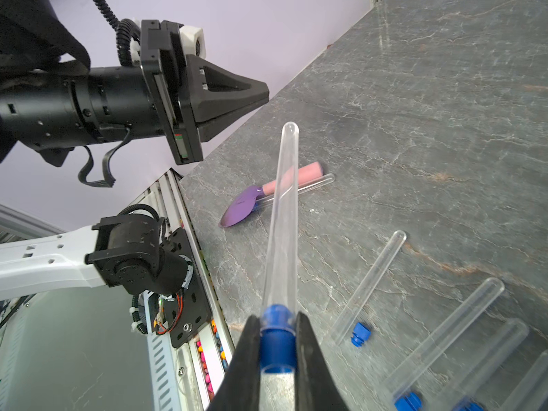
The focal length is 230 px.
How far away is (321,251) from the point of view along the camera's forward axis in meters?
0.320

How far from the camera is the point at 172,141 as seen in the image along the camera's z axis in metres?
0.183

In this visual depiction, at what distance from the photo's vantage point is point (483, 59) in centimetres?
35.5

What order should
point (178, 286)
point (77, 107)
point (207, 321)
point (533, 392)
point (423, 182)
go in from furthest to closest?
point (178, 286), point (207, 321), point (423, 182), point (533, 392), point (77, 107)

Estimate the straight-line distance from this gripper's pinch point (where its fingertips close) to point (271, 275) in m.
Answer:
0.021

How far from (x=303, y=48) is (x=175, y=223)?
0.506 meters

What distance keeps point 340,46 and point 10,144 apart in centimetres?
60.7

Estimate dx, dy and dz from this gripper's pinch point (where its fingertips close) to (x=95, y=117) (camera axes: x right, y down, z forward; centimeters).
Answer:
(-13.2, -10.8, 7.1)

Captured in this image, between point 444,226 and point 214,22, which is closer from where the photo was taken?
point 444,226

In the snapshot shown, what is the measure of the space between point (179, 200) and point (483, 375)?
0.531m

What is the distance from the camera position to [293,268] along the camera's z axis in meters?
0.102

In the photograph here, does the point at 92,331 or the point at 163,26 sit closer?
the point at 163,26

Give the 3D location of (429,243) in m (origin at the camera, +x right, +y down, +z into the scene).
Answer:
(0.180, 0.040, 0.268)

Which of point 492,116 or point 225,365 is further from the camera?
point 492,116

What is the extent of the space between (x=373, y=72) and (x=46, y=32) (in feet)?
1.589

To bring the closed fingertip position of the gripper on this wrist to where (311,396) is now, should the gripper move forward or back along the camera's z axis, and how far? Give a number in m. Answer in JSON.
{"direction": "back", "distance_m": 0.035}

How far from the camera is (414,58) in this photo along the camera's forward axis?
0.422 meters

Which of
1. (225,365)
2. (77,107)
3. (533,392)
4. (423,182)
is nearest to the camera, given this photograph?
(225,365)

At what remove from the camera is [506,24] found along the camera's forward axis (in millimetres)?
369

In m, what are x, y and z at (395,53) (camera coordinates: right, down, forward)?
(0.240, -0.280, 0.450)

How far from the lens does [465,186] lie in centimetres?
28.0

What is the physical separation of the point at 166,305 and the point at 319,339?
0.255m

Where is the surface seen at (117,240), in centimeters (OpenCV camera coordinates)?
(-19.7, 4.1, 29.1)

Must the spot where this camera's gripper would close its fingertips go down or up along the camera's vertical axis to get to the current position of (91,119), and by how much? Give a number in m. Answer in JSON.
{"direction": "up", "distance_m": 0.108}

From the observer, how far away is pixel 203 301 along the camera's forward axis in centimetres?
35.8

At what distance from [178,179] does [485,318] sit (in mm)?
602

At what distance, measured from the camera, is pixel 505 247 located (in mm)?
237
